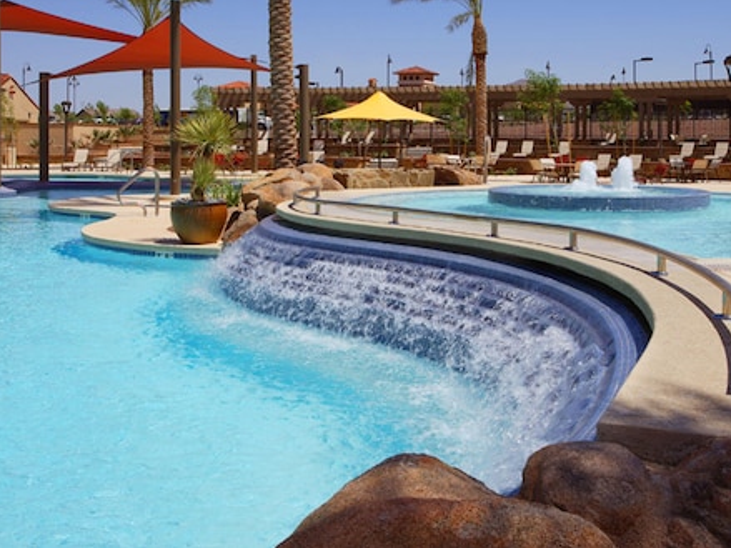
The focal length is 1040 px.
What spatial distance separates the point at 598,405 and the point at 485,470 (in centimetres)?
84

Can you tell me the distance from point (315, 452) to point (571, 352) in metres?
1.85

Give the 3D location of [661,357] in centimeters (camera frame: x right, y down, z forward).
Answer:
(138, 39, 482)

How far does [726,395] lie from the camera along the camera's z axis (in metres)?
4.13

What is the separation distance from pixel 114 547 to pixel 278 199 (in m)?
10.0

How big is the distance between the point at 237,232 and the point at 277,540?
9.62 meters

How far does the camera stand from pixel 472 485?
11.0 feet

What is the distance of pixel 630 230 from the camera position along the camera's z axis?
12361mm

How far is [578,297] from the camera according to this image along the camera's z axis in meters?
7.48

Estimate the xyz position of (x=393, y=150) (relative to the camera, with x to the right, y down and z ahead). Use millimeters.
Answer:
(1166, -5066, 42929)

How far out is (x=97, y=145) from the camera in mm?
50762

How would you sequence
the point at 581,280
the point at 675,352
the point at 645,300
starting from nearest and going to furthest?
the point at 675,352, the point at 645,300, the point at 581,280

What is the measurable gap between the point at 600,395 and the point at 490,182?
2115cm

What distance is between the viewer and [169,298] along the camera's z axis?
470 inches

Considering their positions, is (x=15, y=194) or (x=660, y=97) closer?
(x=15, y=194)

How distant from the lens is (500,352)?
800 centimetres

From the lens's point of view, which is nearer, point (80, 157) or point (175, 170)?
point (175, 170)

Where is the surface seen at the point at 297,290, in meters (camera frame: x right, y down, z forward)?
(-0.72, 0.18, 11.04)

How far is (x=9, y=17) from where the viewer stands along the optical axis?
2824 centimetres

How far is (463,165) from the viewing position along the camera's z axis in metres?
29.9

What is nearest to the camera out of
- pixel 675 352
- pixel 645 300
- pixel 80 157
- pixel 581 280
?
pixel 675 352

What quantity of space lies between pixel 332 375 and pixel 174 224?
282 inches

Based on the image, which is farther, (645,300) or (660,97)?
(660,97)
